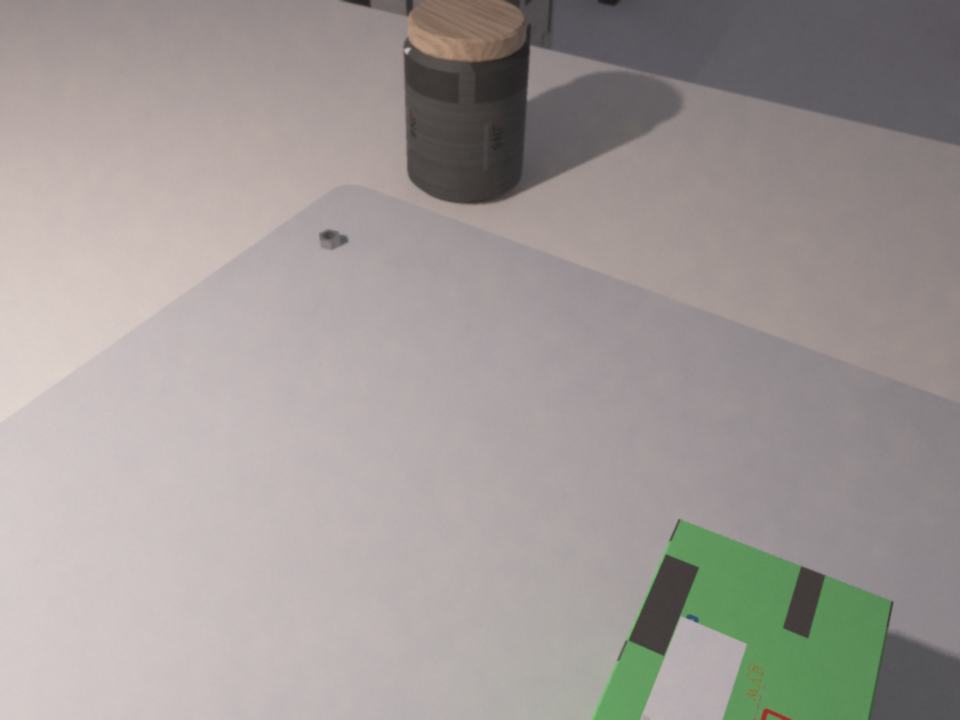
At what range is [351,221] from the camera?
634 millimetres

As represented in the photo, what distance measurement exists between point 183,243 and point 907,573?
0.465 meters

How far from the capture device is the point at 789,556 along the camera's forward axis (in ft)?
1.425

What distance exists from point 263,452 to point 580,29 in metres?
2.610

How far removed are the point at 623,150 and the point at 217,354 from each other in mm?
357

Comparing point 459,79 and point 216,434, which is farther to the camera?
point 459,79

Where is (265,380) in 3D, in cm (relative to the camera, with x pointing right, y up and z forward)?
(-11.8, -1.1, 51.4)

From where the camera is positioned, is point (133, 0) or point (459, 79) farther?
point (133, 0)

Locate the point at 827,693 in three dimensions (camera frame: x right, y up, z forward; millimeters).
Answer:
(107, -103, 287)

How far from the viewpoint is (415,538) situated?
0.437 meters

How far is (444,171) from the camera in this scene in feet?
2.080

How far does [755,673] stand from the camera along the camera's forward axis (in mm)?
291

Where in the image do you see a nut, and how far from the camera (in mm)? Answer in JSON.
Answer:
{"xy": [329, 239], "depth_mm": 605}

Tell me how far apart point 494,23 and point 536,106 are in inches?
7.00

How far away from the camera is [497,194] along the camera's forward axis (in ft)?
2.136

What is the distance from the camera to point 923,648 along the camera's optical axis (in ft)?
1.312

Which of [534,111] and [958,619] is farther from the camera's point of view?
[534,111]

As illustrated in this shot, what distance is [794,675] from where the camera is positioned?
291mm
